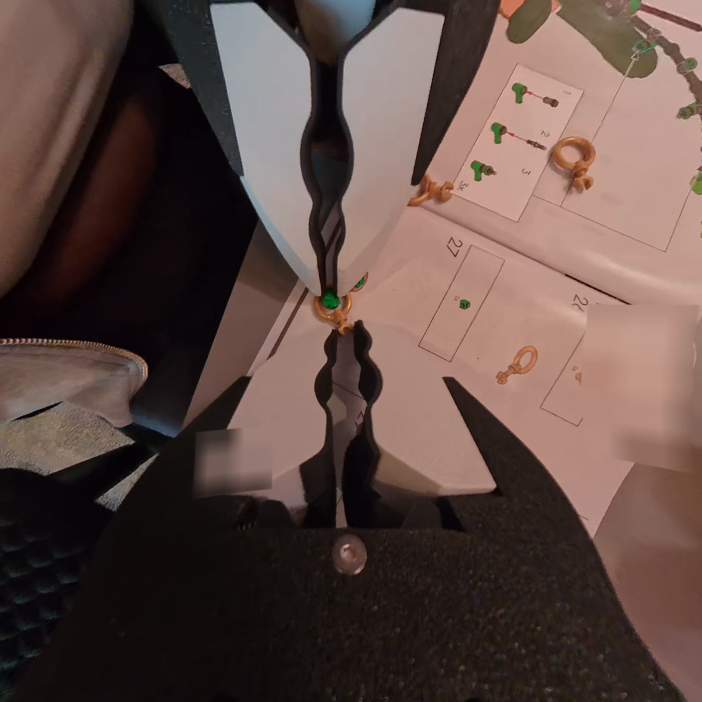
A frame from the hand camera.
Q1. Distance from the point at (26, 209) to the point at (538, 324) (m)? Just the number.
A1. 0.24

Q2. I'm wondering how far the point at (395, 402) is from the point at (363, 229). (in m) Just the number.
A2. 0.07

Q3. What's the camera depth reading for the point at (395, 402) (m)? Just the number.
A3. 0.09

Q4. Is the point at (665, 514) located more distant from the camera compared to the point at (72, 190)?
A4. No

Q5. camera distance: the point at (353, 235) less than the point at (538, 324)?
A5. Yes

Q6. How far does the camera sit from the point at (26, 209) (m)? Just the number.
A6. 0.13

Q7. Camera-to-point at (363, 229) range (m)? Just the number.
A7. 0.11

